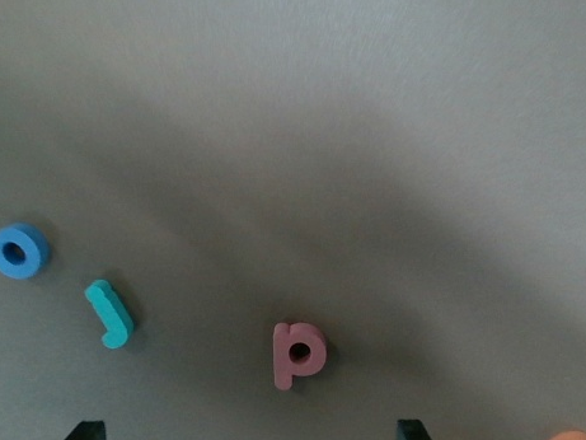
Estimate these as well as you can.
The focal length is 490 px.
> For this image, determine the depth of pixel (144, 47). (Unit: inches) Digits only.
7.9
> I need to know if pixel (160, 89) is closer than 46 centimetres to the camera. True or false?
true
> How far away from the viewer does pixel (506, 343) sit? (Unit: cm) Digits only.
22.7
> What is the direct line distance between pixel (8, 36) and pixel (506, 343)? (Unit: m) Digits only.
0.254
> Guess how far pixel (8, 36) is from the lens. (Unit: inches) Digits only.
7.9
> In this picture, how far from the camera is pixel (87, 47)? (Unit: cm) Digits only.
20.1
